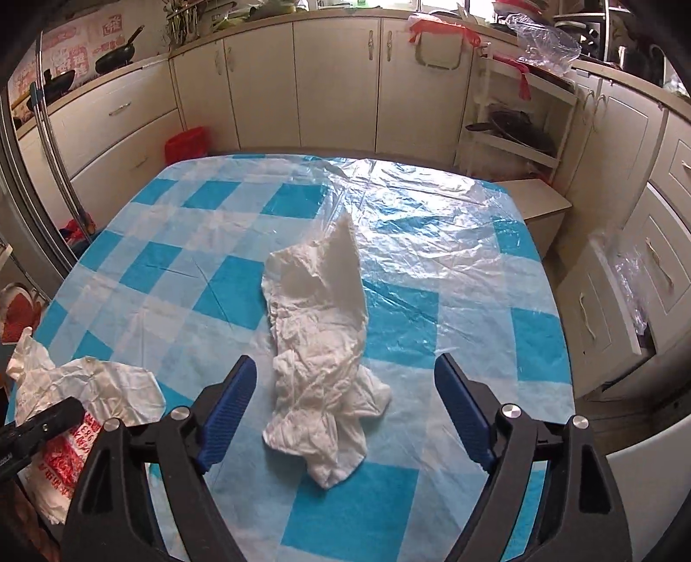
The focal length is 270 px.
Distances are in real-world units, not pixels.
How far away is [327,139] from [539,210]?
0.965 m

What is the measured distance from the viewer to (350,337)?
0.135 meters

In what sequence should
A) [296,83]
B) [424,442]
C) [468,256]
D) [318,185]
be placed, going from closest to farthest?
1. [424,442]
2. [468,256]
3. [318,185]
4. [296,83]

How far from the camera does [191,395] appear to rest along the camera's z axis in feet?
0.421

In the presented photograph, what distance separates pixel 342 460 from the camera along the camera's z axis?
107mm

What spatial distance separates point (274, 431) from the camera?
0.115 m

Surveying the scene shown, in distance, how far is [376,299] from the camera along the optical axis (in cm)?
17.1

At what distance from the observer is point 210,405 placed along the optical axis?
0.076m

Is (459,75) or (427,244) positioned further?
(459,75)

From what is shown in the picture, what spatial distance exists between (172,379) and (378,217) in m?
0.203

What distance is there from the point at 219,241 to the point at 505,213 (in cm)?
28.2

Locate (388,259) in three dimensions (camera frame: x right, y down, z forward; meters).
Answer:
(0.031, -0.023, 0.193)

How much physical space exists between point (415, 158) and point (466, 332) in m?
1.146

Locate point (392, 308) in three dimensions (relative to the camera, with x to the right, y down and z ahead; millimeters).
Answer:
(30, 11, 167)

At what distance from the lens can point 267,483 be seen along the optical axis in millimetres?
101

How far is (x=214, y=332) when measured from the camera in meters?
0.156

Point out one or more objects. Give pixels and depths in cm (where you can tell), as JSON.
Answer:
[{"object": "blue checked table", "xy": [216, 302], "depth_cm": 17.0}, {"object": "open drawer", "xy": [605, 302]}, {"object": "crumpled white plastic bag", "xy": [320, 345], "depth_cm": 13.6}, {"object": "low stool", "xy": [535, 203], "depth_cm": 57.8}]

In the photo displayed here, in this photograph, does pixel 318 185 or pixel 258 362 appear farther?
pixel 318 185
